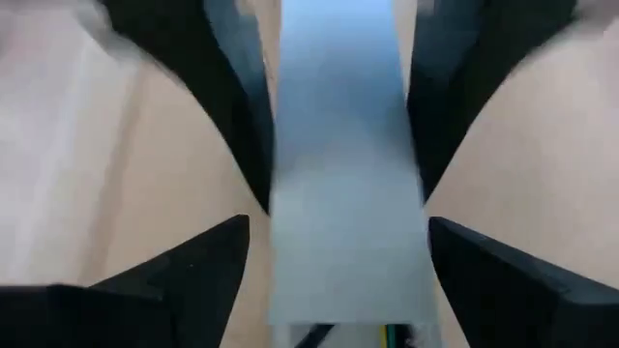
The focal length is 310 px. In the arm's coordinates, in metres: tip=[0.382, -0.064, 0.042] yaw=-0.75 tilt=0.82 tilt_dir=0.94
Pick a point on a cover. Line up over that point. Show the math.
Cover: pixel (343, 194)
Going straight down, the gripper lands at: (341, 232)
Error right in the picture ≈ 0.001 m
Error up in the picture ≈ 0.012 m
Picture right, in the arm's axes = (cos(yaw), sin(yaw)) = (cos(-0.75), sin(-0.75)) = (0.732, -0.682)
Picture up, in the arm's axes = (-sin(yaw), cos(yaw)) = (0.682, 0.732)
Move = error right × picture right + error up × picture up = 0.001 × (0.732, -0.682) + 0.012 × (0.682, 0.732) = (0.009, 0.008) m
New position = tip + move = (0.382, -0.064) + (0.009, 0.008) = (0.391, -0.056) m
Length of the move = √(0.009² + 0.008²) = 0.012 m
Lined up before moving (within 0.02 m)? 0.012 < 0.02, so yes
